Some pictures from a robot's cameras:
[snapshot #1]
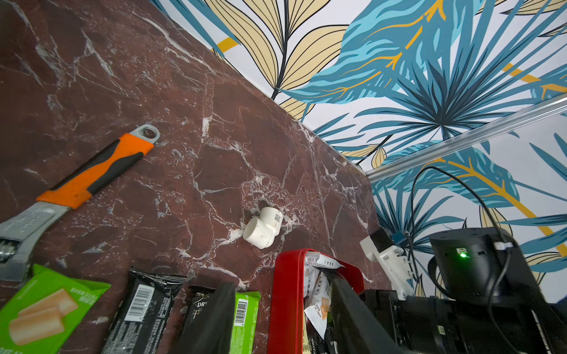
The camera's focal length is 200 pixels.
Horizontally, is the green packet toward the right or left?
Left.
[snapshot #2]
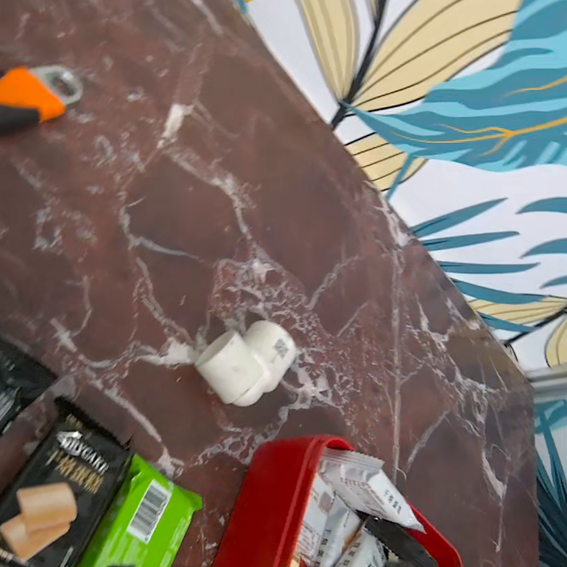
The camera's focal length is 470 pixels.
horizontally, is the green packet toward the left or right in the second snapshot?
Left.
